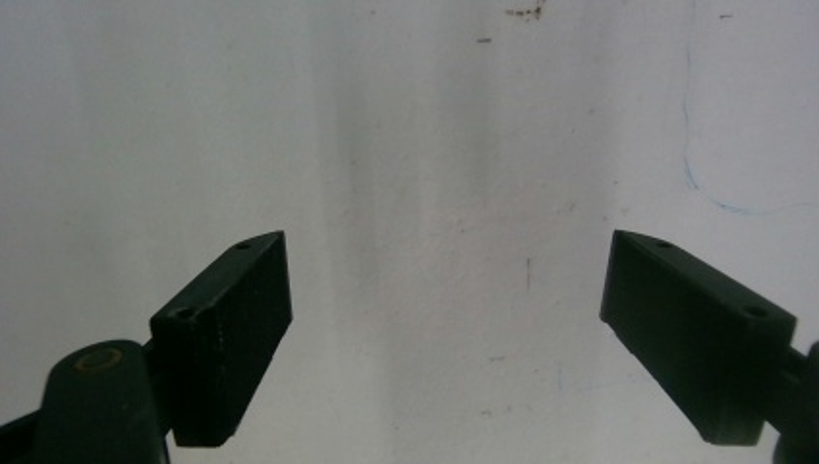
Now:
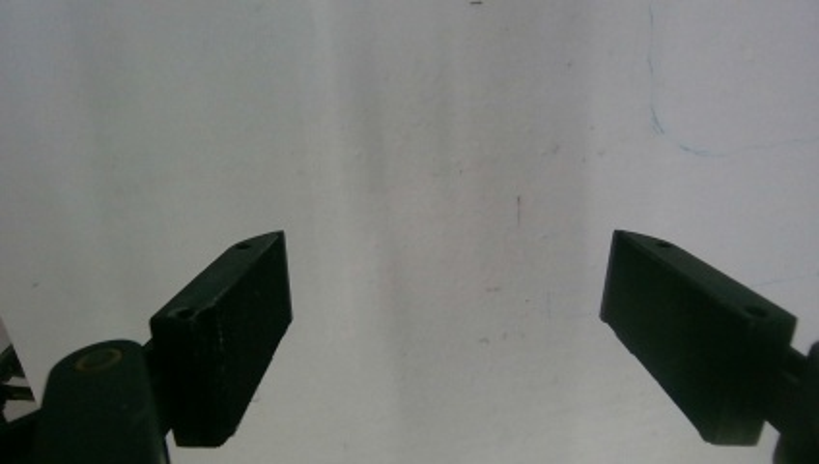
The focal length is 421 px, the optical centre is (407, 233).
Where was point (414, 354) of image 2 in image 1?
[407, 427]
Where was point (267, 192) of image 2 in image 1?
hidden
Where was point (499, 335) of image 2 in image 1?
[503, 407]
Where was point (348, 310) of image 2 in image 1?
[334, 380]
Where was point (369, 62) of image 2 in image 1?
[359, 108]
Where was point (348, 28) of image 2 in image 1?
[335, 69]
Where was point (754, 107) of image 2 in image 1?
[805, 159]
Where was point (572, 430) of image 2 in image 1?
out of view
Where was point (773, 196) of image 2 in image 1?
out of view
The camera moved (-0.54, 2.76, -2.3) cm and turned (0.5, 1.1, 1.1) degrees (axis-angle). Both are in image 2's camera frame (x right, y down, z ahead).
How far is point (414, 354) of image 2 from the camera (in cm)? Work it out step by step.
In image 1: (407, 427)
Lens distortion: small
With the camera's turn undone = (407, 427) rotated by (-0.5, -1.1, -1.1) degrees = (403, 432)
Disparity in y = 432 - 354 = 78 px
Pixels from centre = 432 - 233 = 199 px
Depth = (focal length * move down - pixels from centre * move ahead) / disparity = (421 * 2.76 - 199 * (-2.3)) / 78 = (1161.96 - (-457.7)) / 78 = 1619.66 / 78 = 20.8 cm
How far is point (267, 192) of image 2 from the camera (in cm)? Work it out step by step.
In image 1: hidden, so can't triangulate
Depth ≈ 18.1 cm
